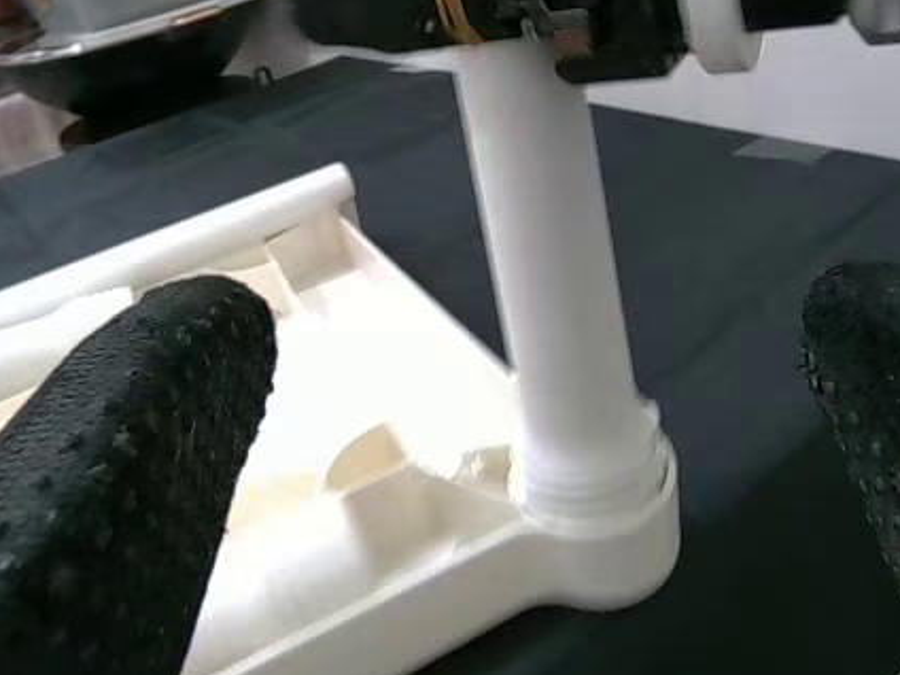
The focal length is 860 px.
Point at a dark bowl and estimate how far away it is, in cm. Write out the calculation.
Position in the image: (160, 71)
Edge pixels: (17, 88), (235, 53)
Size in pixels = sqrt((235 - 17)^2 + (88 - 53)^2) = 221 px
Actual size: about 23.8 cm
Distance from the camera = focal length * actual size / size in pixels = 860 * 23.8 / 221 = 92.6 cm
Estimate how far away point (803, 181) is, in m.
0.51
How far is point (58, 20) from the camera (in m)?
0.95
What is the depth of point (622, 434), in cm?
24.9
